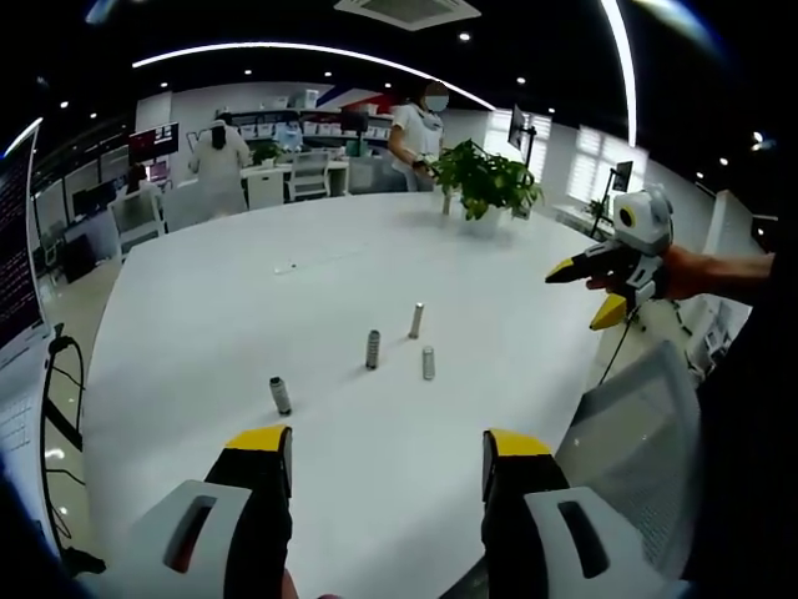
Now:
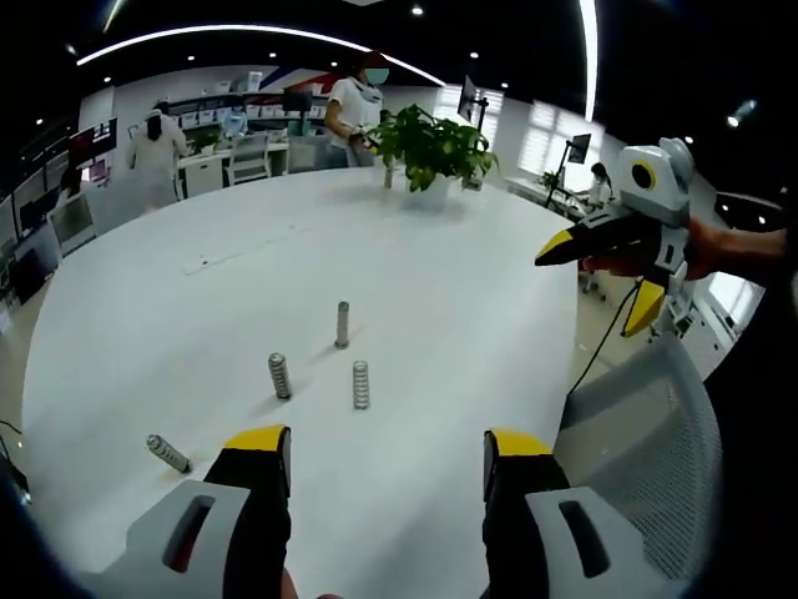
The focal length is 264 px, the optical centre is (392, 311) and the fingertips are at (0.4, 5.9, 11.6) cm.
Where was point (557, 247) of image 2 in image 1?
[562, 270]
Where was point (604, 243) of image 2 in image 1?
[601, 269]
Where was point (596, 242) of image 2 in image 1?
[595, 268]
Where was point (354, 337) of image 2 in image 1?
[422, 333]
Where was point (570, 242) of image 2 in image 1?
[572, 267]
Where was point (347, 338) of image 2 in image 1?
[417, 332]
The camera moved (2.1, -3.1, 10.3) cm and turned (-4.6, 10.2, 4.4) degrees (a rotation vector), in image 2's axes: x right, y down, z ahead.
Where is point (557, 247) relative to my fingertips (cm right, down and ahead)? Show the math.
Same point in image 1: (562, 270)
Lens distortion: too large to triangulate
Estimated depth ≈ 20.5 cm
Right of the camera ≈ 15.4 cm
Down from the camera ≈ -5.9 cm
Offset = (right, down, depth) - fingertips = (15.4, -5.9, 20.5) - (0.4, 5.9, 11.6) = (15.0, -11.8, 8.9) cm
If I closed now, would that point be between the fingertips? no
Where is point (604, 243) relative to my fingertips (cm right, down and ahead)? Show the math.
Same point in image 1: (601, 269)
Lens distortion: too large to triangulate
Estimated depth ≈ 18.7 cm
Right of the camera ≈ 20.5 cm
Down from the camera ≈ -6.5 cm
Offset = (right, down, depth) - fingertips = (20.5, -6.5, 18.7) - (0.4, 5.9, 11.6) = (20.1, -12.4, 7.1) cm
If I closed now, would that point be between the fingertips? no
